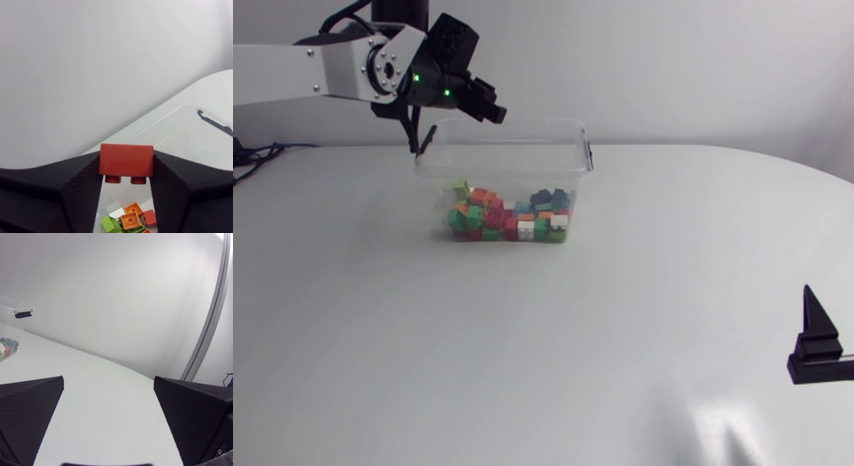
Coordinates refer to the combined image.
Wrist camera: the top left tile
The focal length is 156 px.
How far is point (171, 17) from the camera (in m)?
0.485
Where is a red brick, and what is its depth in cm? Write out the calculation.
Location: (126, 159)
Edge pixels: (125, 176), (127, 144)
Size in pixels = √((127 - 125)² + (176 - 144)²) = 32 px
Real size ≈ 1.9 cm
Distance = focal length × real size / size in pixels = 156 × 1.9 / 32 = 9.3 cm
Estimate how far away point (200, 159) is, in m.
0.290
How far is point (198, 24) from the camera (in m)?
0.565
